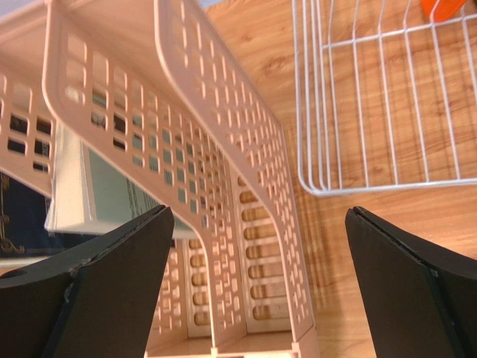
- How far apart are the jaw tips and the pink slotted organizer at 188,134?
[A] 10.5 centimetres
[B] 22.2 centimetres
- B
